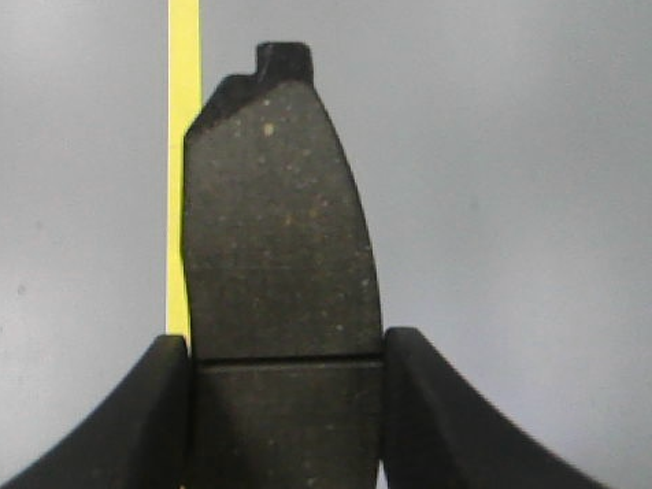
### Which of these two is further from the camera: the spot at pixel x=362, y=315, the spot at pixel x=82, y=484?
spot at pixel x=362, y=315

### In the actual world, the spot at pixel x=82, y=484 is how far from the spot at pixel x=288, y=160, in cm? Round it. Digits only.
6

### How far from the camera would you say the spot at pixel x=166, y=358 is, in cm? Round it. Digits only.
10

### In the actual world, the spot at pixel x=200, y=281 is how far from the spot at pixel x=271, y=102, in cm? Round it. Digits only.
3

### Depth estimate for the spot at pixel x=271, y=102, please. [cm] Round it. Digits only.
12

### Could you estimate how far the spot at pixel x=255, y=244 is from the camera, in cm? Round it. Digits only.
11

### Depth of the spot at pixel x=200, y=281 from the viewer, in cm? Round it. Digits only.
11

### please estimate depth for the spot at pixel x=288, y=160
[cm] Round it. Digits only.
12

